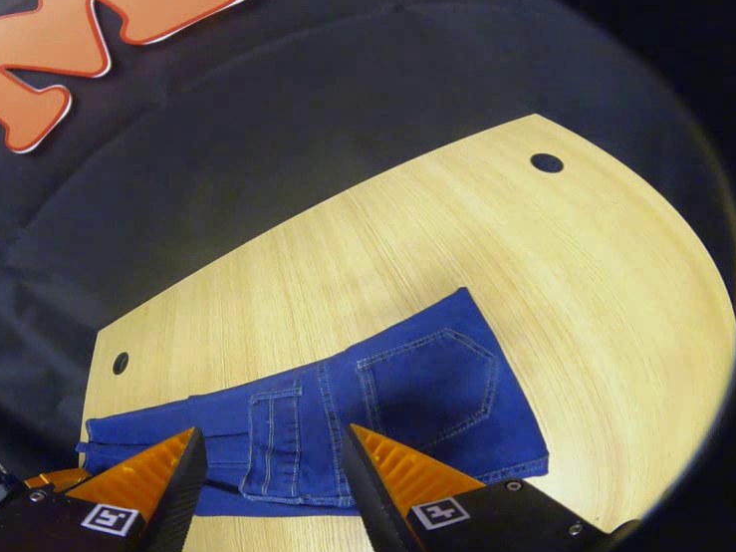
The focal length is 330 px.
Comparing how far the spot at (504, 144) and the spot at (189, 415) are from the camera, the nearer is the spot at (189, 415).
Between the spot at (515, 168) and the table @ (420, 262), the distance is 26.9 cm.
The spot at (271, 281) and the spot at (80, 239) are 33.5 cm apart.
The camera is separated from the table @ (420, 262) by 41.6 cm.
